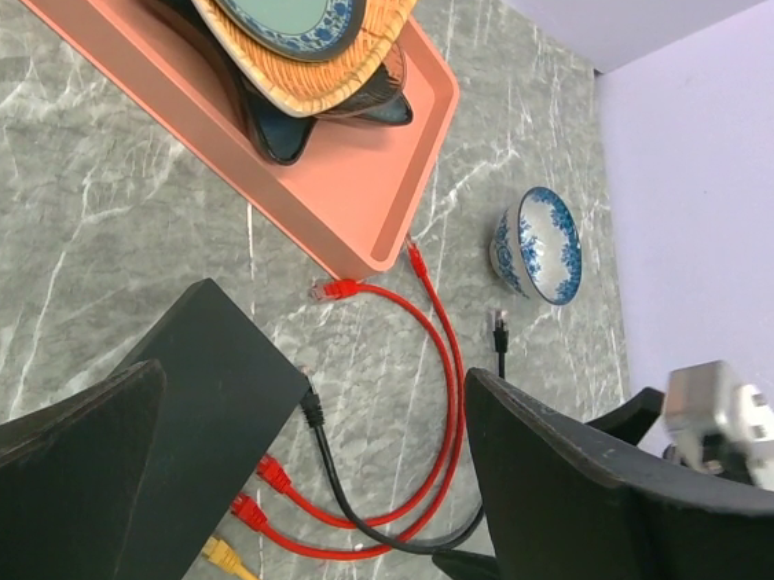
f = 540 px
Input: To head to the orange tray at (344, 202), should the red plug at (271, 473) move down or up in the image?
Output: up
Input: Would the gripper's fingertips be short of the red plug after a 10 cm push forward? Return a boolean.
Output: false
Input: Tell me: left or right, which way does the red plug have to move in this photo to be in line with the gripper?
Output: right
Input: If the orange tray at (344, 202) moves to the left, does it get farther from the gripper? Return a boolean.
Output: false
